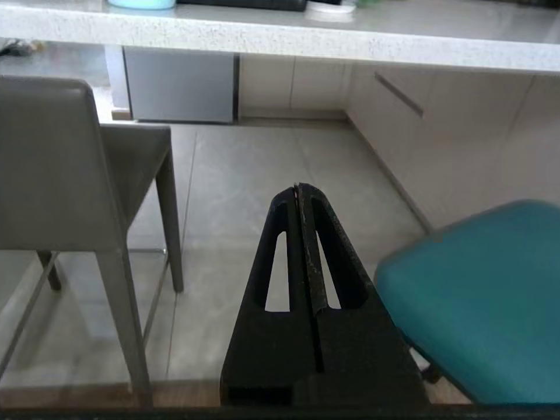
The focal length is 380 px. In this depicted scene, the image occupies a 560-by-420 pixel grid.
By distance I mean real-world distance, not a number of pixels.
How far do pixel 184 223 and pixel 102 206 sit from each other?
1027mm

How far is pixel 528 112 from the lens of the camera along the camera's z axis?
1.035 m

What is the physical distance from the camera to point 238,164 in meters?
1.996

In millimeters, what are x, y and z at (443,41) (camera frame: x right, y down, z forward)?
(252, -261, 589)

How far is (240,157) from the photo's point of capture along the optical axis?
2.060m

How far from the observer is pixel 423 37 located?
1.913ft

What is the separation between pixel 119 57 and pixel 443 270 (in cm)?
220.2

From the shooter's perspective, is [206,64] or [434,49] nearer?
[434,49]

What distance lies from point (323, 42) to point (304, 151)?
5.367 ft

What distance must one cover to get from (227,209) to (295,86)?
1165 millimetres

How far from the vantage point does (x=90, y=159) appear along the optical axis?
0.483 metres

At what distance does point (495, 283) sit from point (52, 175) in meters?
0.596

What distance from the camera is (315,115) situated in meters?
2.594

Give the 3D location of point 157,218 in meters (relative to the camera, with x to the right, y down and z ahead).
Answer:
(-0.511, 0.036, 1.554)

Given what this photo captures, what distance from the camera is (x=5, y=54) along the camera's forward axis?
3287mm

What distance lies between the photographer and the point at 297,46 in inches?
21.96

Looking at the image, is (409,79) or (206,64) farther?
(206,64)

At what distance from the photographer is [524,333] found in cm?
42.8

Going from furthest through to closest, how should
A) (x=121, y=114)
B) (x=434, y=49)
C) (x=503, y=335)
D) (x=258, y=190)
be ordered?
1. (x=121, y=114)
2. (x=258, y=190)
3. (x=434, y=49)
4. (x=503, y=335)

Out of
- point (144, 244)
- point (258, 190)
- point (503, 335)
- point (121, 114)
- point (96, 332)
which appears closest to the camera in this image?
point (503, 335)

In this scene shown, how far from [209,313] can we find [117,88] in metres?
1.684

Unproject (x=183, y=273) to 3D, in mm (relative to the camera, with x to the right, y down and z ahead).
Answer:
(-338, 224, 1309)

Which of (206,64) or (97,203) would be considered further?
(206,64)
